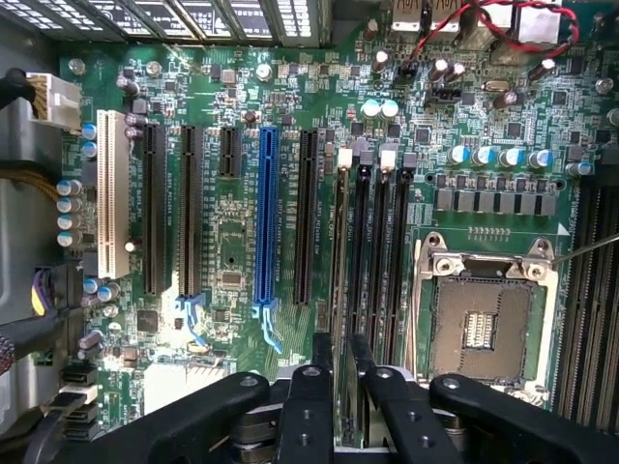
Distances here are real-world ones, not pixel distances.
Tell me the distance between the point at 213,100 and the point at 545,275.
~19.2 centimeters
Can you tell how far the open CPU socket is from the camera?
20.1 centimeters or so.
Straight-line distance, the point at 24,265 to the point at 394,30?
It comes to 21.5 centimeters.
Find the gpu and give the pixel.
I can't tell, because I don't see any gpu.
